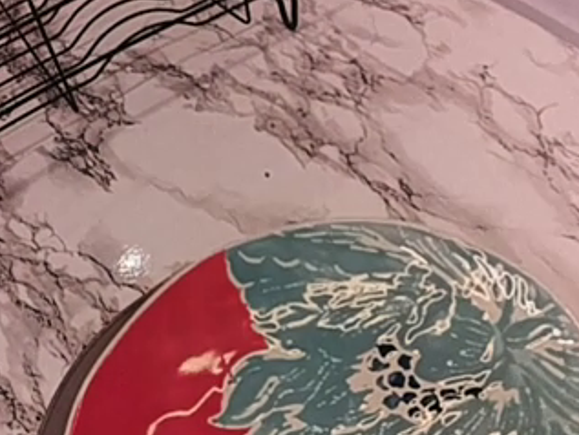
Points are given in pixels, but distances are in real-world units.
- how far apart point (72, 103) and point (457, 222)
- approximately 27.3 cm
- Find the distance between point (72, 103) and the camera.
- approximately 42.4 cm
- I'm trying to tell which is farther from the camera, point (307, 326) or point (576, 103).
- point (576, 103)
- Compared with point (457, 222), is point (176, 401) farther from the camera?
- no
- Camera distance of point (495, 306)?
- approximately 24.5 cm
